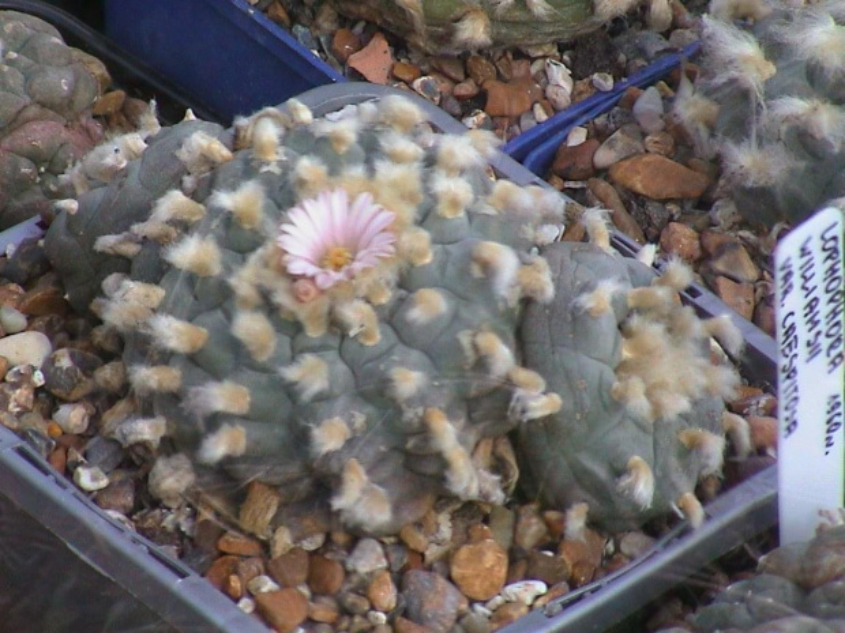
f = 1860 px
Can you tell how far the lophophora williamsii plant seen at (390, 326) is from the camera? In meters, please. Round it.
0.35 m
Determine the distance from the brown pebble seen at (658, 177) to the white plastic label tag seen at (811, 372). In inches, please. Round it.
5 in
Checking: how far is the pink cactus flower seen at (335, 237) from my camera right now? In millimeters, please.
352 mm
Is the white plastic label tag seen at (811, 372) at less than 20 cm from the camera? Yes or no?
no
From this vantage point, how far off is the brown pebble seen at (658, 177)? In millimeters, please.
467 mm
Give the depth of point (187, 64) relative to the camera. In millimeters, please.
538 mm
